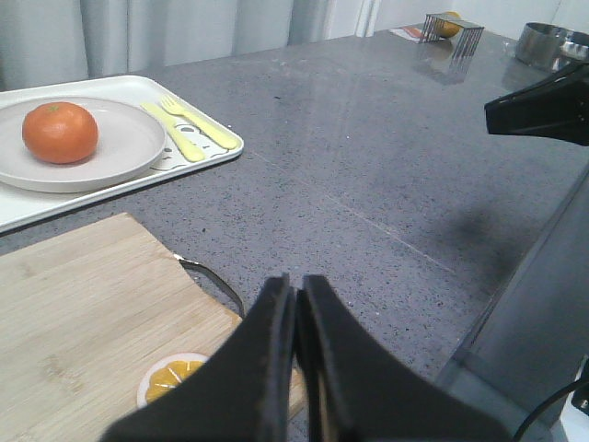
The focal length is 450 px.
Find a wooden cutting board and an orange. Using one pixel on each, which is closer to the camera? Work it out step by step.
Wooden cutting board: pixel (98, 303), depth ≈ 33.6 cm
Orange: pixel (60, 131), depth ≈ 45.8 cm
Depths: 33.6 < 45.8
Closer: wooden cutting board
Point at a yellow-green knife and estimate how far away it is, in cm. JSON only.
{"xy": [190, 151], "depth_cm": 55.4}
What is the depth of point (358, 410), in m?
0.063
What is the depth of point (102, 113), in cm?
58.3
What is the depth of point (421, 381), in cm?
7.1
